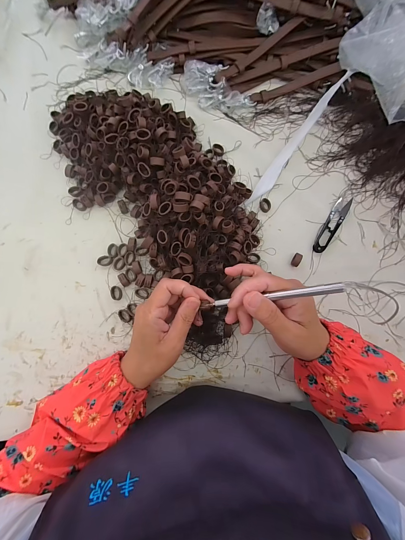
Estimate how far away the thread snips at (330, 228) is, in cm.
35.9
